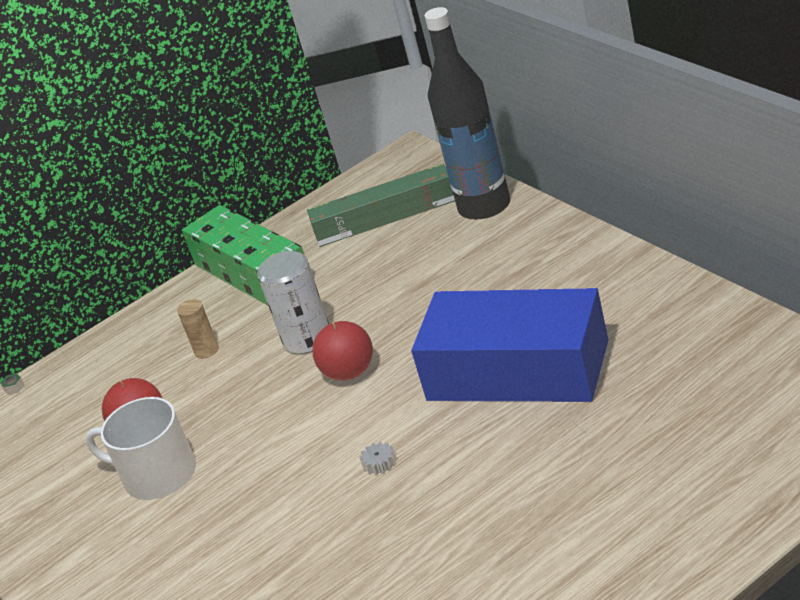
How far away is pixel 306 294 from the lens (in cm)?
202.6

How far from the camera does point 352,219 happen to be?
7.378 feet

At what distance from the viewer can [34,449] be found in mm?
2051

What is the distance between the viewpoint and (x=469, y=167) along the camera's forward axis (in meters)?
2.17

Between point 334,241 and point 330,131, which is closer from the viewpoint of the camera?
point 334,241

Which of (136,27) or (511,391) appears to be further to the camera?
(136,27)

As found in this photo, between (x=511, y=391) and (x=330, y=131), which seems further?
(x=330, y=131)

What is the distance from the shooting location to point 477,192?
219.4 cm

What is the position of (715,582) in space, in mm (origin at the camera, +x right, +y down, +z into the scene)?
(315, 282, 1613)

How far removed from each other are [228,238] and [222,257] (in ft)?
0.10

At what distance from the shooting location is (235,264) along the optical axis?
218.3cm

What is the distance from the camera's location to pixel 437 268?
215.4 centimetres

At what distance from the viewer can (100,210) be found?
2525mm

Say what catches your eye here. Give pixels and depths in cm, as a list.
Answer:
- can (292, 300): 202.0 cm
- nut (12, 383): 215.3 cm

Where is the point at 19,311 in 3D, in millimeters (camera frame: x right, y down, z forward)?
(-590, 18, 2504)

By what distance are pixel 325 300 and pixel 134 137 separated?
53.9 cm

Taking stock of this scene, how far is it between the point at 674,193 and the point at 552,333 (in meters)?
0.36

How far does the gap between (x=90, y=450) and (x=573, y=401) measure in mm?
585
